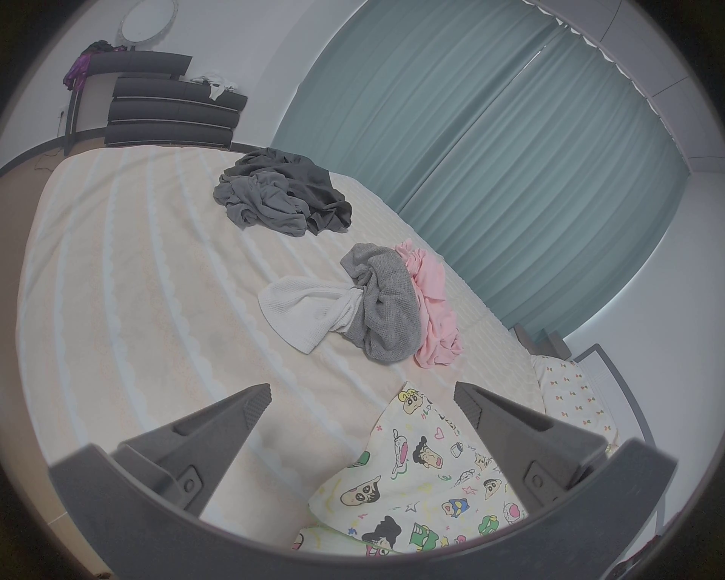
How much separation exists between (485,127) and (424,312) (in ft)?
4.904

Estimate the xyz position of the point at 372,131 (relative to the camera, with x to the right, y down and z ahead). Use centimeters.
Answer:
(9.1, -128.3, 132.1)

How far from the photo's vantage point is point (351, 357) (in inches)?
11.34

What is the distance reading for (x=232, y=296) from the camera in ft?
0.770

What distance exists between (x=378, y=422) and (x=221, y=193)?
0.489 metres

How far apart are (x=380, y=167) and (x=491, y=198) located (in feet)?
2.839

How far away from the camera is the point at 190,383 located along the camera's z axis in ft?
0.472

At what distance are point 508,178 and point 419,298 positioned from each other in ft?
4.444

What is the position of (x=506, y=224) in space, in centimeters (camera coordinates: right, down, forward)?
(100.4, -45.2, 112.7)

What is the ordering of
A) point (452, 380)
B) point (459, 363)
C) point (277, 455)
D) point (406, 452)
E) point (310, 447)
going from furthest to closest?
point (459, 363) > point (452, 380) > point (406, 452) > point (310, 447) > point (277, 455)

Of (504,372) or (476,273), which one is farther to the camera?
(476,273)

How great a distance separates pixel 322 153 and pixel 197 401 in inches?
79.66

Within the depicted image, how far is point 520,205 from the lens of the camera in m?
1.039

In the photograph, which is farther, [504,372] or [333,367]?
[504,372]

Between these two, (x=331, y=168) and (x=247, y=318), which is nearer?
(x=247, y=318)

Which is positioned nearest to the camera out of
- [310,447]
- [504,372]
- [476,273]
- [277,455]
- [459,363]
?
[277,455]

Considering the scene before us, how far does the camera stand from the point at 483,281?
1329mm

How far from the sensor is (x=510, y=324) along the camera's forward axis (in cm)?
135.8

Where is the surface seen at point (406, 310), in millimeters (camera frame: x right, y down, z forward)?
(69, 31, 296)

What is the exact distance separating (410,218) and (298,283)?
1348 millimetres

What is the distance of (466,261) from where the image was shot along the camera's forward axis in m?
1.344

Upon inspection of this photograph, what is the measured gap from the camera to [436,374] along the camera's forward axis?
1.229ft

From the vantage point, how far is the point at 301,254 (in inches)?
15.16
